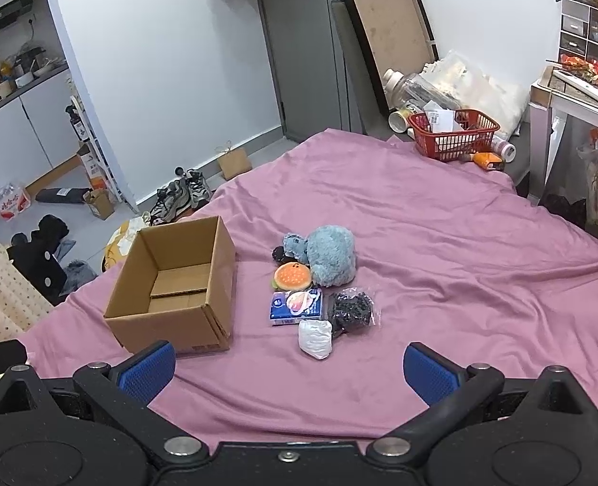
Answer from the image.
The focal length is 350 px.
**Question:** Find the depth of the red basket at (454,138). Give it in centimetres. A rough figure will do.
**Answer:** 73

**Question:** Distance from camera to the blue-grey plush at (331,253): does it exceed 20 cm? Reply YES or NO.
**Answer:** YES.

**Question:** What's the distance from my viewpoint to the white pouch at (315,337) (centimetres)? A rough figure will do.
**Answer:** 42

